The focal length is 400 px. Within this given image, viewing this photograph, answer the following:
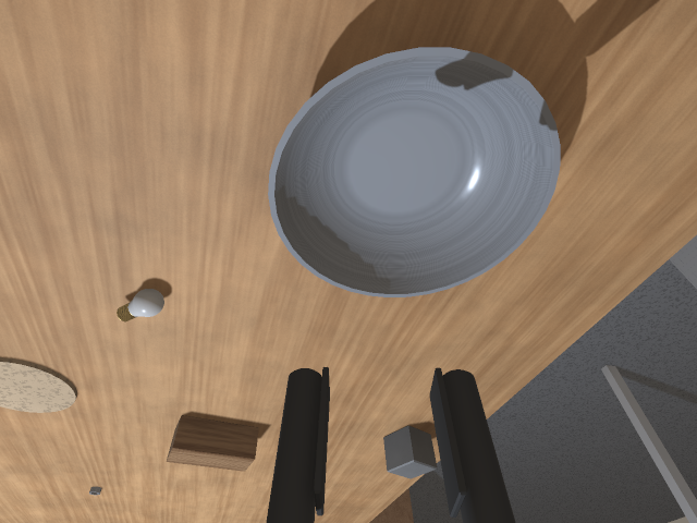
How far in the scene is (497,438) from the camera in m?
2.285

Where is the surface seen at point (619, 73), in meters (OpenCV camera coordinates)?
(0.134, -0.093, 0.196)

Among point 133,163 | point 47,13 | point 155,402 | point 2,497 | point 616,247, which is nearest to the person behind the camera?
point 47,13

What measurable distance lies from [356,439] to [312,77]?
0.419m

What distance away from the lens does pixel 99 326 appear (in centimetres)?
31.2

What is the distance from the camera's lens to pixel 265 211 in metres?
0.244

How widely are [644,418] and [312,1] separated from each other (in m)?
2.019

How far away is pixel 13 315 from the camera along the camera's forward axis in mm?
299

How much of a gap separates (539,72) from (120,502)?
2.453 ft

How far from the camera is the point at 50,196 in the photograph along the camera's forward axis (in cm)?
23.0

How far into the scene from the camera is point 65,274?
272 millimetres

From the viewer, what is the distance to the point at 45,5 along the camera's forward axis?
0.547ft

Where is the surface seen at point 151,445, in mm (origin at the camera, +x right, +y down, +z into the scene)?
(-230, 215, 463)

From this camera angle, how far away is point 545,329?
1.119 feet

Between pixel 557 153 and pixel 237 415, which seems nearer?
pixel 557 153

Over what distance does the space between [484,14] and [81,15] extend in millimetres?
175

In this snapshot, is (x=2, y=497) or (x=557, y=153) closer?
(x=557, y=153)

